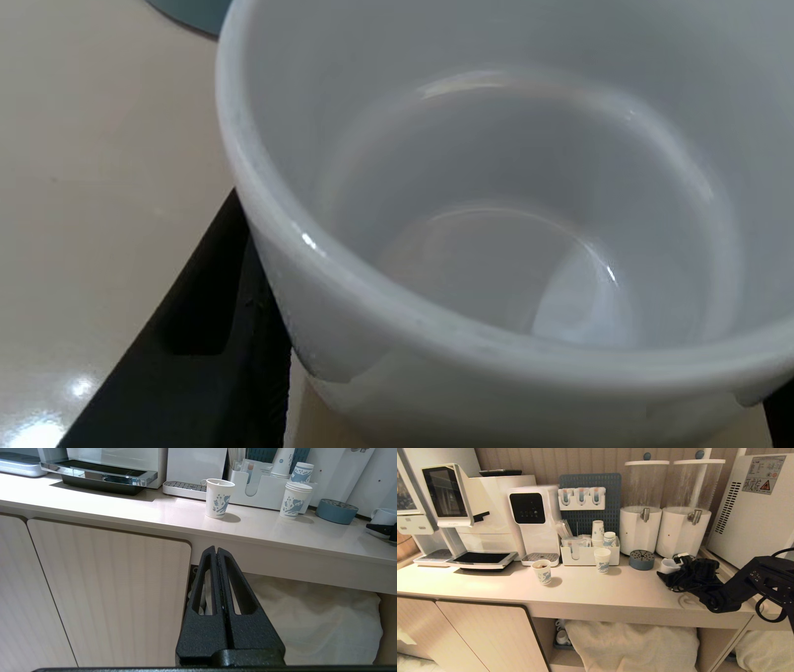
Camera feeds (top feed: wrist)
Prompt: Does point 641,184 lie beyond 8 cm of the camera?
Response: Yes

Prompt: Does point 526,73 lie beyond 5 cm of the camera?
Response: Yes

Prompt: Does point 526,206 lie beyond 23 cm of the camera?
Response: No

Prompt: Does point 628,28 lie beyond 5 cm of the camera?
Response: Yes

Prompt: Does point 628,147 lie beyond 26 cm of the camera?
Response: No

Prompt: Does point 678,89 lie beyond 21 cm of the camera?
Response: No

